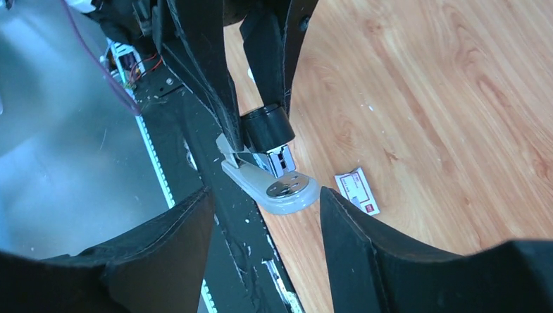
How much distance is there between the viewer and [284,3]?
0.141 meters

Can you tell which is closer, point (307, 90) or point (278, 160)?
point (278, 160)

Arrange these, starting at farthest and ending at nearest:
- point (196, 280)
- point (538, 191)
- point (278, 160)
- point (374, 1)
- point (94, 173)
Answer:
1. point (94, 173)
2. point (374, 1)
3. point (538, 191)
4. point (278, 160)
5. point (196, 280)

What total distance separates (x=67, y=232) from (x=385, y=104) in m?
0.555

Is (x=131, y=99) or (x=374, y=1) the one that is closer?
(x=374, y=1)

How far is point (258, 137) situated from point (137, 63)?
0.433 m

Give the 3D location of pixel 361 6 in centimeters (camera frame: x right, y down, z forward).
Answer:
(13.1, -23.0, 46.4)

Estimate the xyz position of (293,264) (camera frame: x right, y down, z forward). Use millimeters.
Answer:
(24, 155, 434)

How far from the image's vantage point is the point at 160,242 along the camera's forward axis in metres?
0.077

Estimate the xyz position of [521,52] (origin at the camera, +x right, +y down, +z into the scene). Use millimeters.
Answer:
(333, -141, 417)

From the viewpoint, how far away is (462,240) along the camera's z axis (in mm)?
401

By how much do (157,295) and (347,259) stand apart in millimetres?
53

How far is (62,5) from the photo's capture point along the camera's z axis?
56.2 cm

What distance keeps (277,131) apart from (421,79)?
13.57 inches

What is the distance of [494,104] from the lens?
41.5 centimetres

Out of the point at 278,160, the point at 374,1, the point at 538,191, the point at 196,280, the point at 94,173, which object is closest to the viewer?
the point at 196,280

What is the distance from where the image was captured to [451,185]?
41.2 cm

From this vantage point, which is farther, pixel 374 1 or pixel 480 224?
pixel 374 1

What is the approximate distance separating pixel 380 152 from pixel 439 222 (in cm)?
12.0

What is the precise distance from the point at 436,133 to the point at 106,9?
464 mm

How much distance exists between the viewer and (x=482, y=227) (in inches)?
15.71

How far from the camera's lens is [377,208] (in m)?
0.414

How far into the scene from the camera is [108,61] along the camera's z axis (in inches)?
20.73
